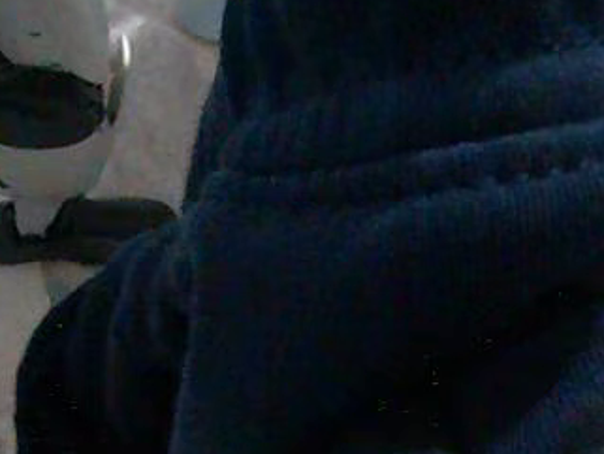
Operator: Depth of point (76, 108) from the viewer? Measure in centimeters.
Robot: 48.4
Operator: camera to point (501, 330) distance pls
Measure in centimeters.
Robot: 6.3
Operator: What distance is point (533, 144) from the camera at? Measure in centimeters.
Robot: 5.9
Operator: depth of point (268, 240)
Measure in centimeters.
Robot: 6.7
Operator: Is point (266, 27) more distant from the camera than 4cm? Answer yes or no.
Robot: Yes
Operator: What is the distance between point (572, 162) and point (268, 240), measured point to point? Measure in centimeters.
Robot: 2.6
Operator: How far does point (266, 27) sit from point (501, 330)? Measure in centimeters.
Robot: 3.6
Operator: From the camera, how far is point (572, 162)? Measure in centimeters.
Robot: 5.9
